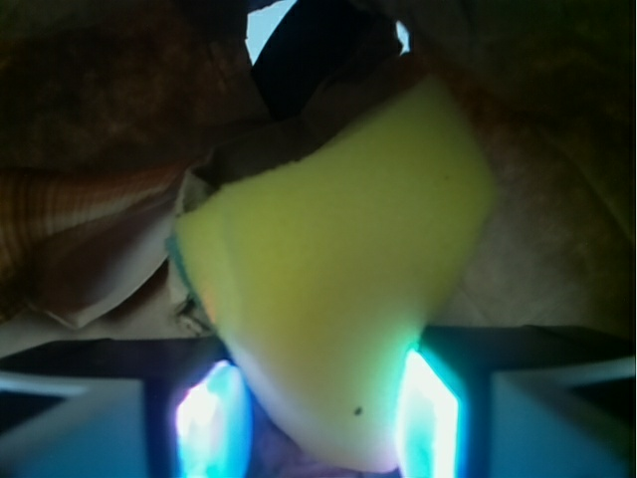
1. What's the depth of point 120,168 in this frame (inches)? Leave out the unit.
3.1
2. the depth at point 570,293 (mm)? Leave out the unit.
70
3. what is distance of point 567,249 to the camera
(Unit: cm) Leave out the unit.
6.8
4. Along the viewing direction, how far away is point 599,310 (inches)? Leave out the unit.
2.6
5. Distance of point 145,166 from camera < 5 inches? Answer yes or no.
yes
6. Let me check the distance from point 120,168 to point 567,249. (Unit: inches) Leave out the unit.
4.1
